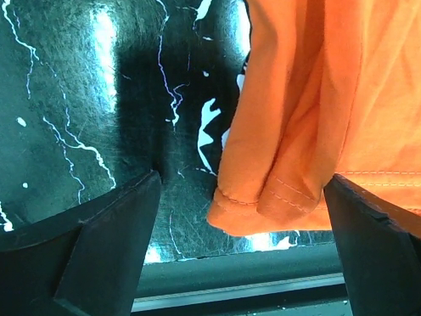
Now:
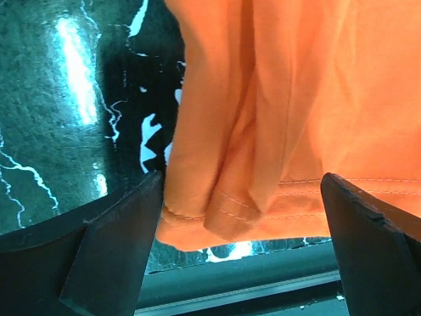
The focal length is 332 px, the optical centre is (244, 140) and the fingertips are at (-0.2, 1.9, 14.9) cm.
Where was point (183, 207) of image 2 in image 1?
[237, 191]
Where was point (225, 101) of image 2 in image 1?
[287, 87]
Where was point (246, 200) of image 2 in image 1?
[301, 186]
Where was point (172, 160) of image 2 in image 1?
[229, 145]
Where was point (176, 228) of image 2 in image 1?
[229, 213]
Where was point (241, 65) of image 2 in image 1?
[305, 51]
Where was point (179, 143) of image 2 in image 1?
[238, 127]
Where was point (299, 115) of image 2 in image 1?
[362, 103]
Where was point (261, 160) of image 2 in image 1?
[321, 147]
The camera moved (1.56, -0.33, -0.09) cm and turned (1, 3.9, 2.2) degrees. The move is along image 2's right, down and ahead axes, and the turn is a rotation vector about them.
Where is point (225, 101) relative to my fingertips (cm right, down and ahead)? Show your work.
Same point in image 1: (287, 87)
Lens distortion: small
With the camera's turn undone = (287, 87) rotated by (-1, -3.9, -2.2) degrees = (262, 92)
Parallax in x = 262 - 225 = 37 px
Pixels from centre = 262 - 244 = 18 px
Depth = (focal length × move right - pixels from centre × move ahead) / parallax = (332 × 1.56 - 18 × (-0.09)) / 37 = (517.92 - (-1.62)) / 37 = 519.54 / 37 = 14.0 cm
Right of the camera = (x - centre x) × depth / focal length = (225 - 244) × 14.0 / 332 = -0.8 cm
Down from the camera = (y - centre y) × depth / focal length = (101 - 140) × 14.0 / 332 = -1.6 cm
Offset = (right, down, depth) - fingertips = (-0.8, -1.6, 14.0) - (-0.2, 1.9, 14.9) = (-0.6, -3.5, -0.9) cm
Between the fingers? no
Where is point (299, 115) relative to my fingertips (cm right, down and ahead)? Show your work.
Same point in image 1: (362, 103)
Lens distortion: small
With the camera's turn undone = (362, 103) rotated by (-1, -3.9, -2.2) degrees = (336, 106)
Parallax in x = 336 - 299 = 37 px
Pixels from centre = 336 - 244 = 92 px
Depth = (focal length × move right - pixels from centre × move ahead) / parallax = (332 × 1.56 - 92 × (-0.09)) / 37 = (517.92 - (-8.28)) / 37 = 526.2 / 37 = 14.2 cm
Right of the camera = (x - centre x) × depth / focal length = (299 - 244) × 14.2 / 332 = 2.4 cm
Down from the camera = (y - centre y) × depth / focal length = (115 - 140) × 14.2 / 332 = -1.1 cm
Offset = (right, down, depth) - fingertips = (2.4, -1.1, 14.2) - (-0.2, 1.9, 14.9) = (2.6, -3.0, -0.7) cm
Between the fingers? no
